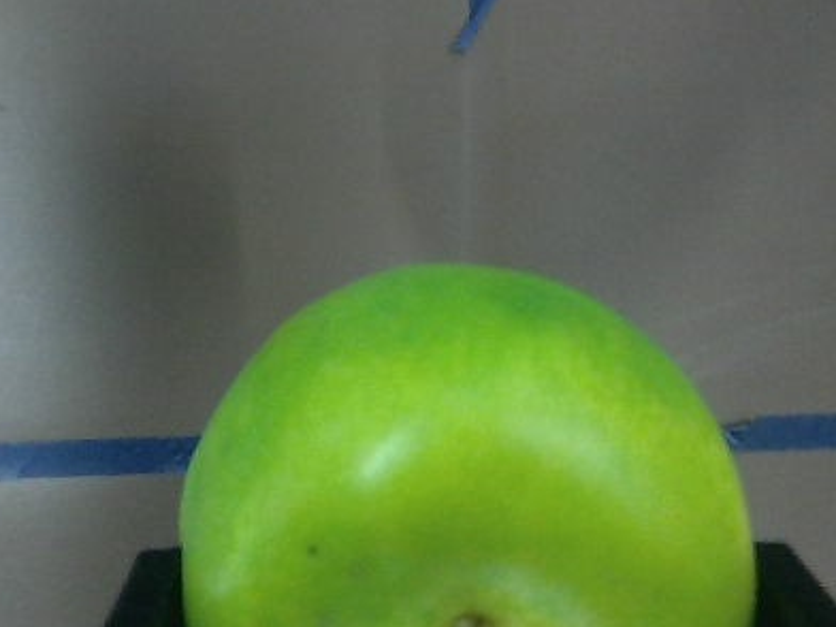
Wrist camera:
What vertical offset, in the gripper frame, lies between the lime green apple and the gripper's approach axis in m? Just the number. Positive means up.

0.024

